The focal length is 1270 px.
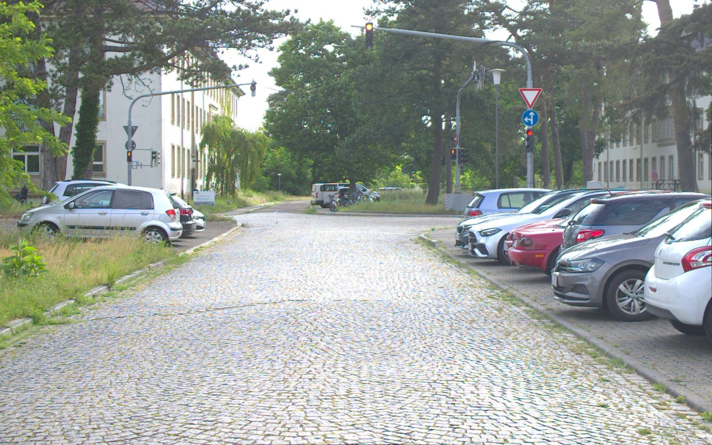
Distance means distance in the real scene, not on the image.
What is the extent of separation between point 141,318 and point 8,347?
2.53 m

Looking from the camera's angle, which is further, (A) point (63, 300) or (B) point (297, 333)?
(A) point (63, 300)

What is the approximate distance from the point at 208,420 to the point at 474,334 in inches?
227

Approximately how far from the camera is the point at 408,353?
11.6 meters

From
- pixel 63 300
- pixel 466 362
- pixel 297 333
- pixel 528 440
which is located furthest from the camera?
pixel 63 300

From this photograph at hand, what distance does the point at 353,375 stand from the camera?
1020 centimetres

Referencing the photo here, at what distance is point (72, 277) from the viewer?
17351 millimetres

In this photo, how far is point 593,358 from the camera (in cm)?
1223

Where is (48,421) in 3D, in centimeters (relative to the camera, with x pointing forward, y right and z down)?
(827, -198, 132)

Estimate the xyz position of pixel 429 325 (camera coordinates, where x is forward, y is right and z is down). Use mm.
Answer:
(14032, 844, 1180)

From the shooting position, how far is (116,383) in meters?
9.83

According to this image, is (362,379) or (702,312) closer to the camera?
(362,379)

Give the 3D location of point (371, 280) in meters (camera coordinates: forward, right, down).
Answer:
(20.37, 0.29, 0.99)

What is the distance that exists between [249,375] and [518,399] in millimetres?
2210

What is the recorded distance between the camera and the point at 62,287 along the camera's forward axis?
649 inches

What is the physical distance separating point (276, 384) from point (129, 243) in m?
17.4

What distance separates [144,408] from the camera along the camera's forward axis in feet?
28.6

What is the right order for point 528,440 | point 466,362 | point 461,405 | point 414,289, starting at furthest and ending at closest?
point 414,289, point 466,362, point 461,405, point 528,440

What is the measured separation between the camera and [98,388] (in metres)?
9.65

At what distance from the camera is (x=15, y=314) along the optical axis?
13938 mm

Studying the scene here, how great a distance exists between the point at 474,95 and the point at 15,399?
6201 centimetres

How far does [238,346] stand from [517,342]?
285 centimetres

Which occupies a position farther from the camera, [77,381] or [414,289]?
[414,289]
